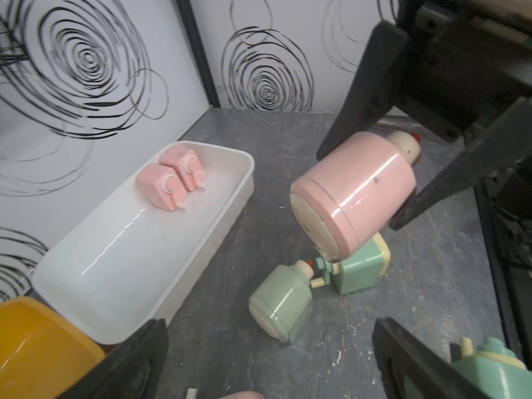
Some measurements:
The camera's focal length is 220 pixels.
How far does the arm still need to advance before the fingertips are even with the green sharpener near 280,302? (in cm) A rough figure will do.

11

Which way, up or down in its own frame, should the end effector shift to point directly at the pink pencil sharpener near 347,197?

up

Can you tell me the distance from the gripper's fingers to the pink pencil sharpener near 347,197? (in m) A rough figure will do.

0.07

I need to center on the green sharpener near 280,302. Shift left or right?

right

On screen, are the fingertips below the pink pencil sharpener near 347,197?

yes

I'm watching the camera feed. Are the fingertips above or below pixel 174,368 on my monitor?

above

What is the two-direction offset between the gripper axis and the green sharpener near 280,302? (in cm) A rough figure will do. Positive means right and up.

1, -11

